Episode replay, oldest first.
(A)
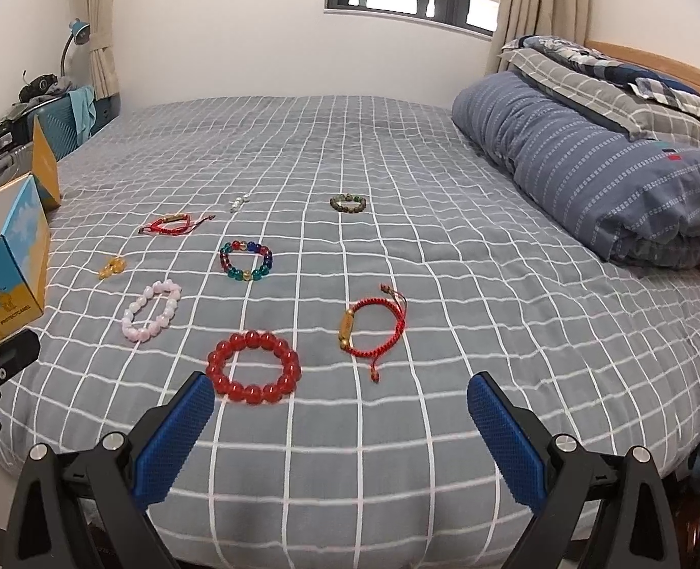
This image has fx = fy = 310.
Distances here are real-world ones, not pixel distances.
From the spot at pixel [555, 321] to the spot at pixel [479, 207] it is 280 mm.
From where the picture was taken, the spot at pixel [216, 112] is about 949 mm away.
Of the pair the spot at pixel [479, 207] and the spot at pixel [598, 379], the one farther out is the spot at pixel [479, 207].
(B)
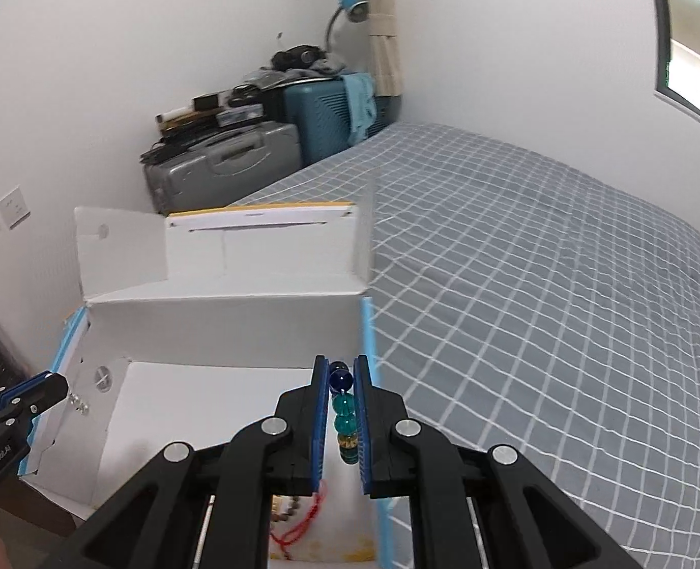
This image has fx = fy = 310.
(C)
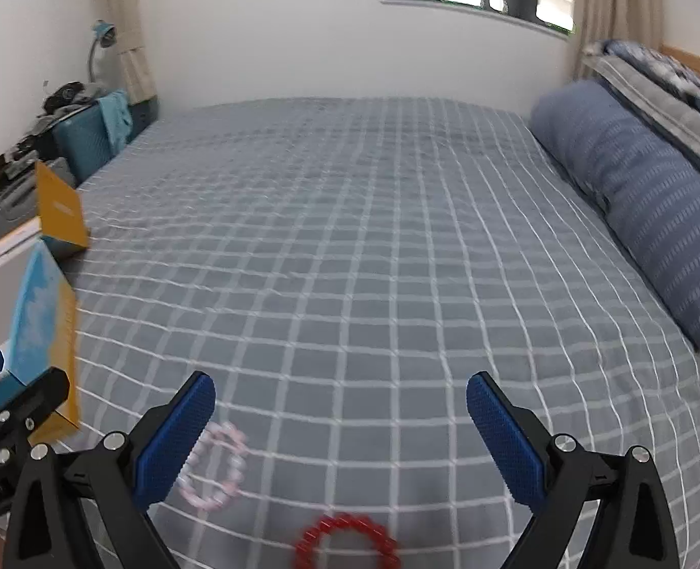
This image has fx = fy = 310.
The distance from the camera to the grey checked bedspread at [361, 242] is 439 mm.
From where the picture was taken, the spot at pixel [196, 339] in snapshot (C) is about 303 mm away.
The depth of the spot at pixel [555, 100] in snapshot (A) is 556 mm.
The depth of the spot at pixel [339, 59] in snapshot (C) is 901 mm.
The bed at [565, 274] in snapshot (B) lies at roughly 512 mm from the camera.
